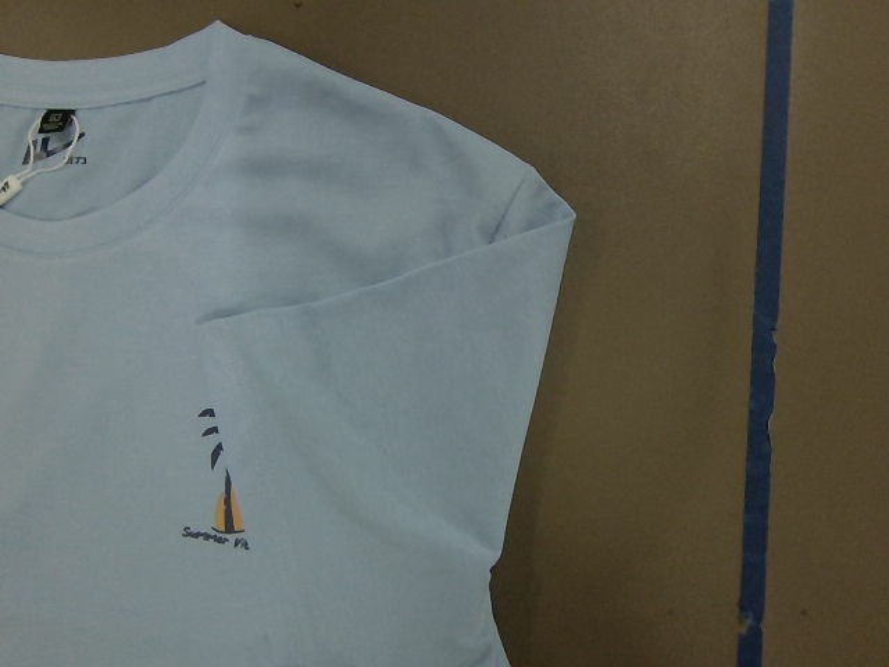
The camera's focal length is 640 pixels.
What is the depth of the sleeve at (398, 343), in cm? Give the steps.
Physical size ≈ 13.8 cm
Edge pixels: (250, 311), (539, 375)
Size in the image = sqrt((539 - 250)^2 + (375 - 311)^2) = 296 px
Depth = focal length * physical size / size in the image = 640 * 13.8 / 296 = 29.8 cm
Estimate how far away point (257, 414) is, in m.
0.30
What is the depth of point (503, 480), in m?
0.29
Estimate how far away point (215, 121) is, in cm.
30.7
